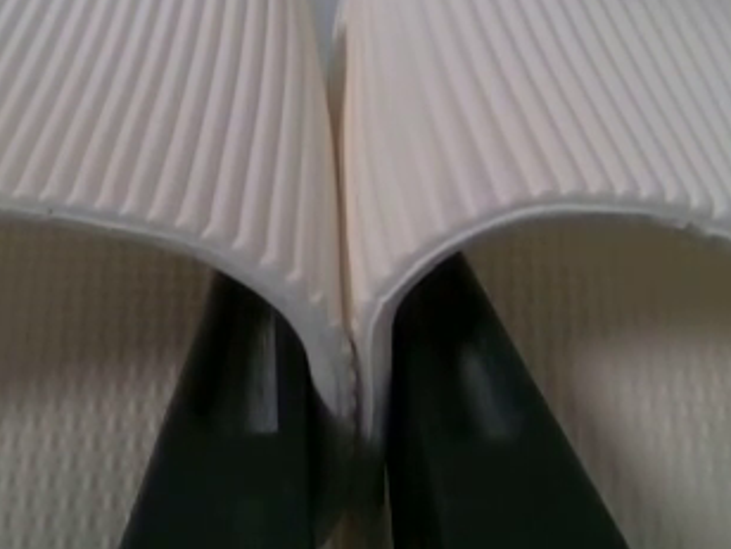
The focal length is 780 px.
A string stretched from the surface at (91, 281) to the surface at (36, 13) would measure 4.3 centimetres.
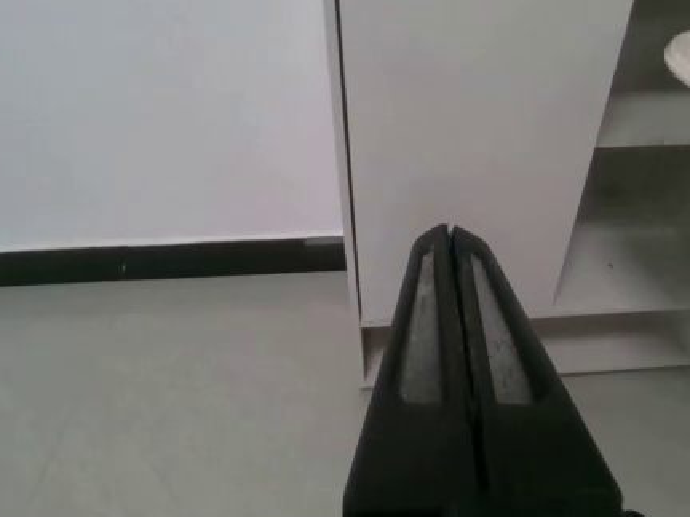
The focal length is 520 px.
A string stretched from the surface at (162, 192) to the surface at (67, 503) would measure 48.1 centimetres.
